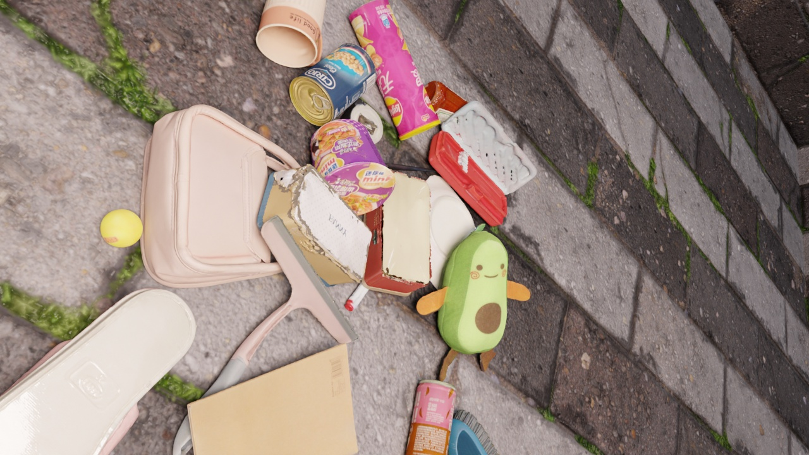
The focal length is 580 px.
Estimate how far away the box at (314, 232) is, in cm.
72.9
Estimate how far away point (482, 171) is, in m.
0.95
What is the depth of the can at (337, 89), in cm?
82.4
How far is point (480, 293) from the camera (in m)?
0.86
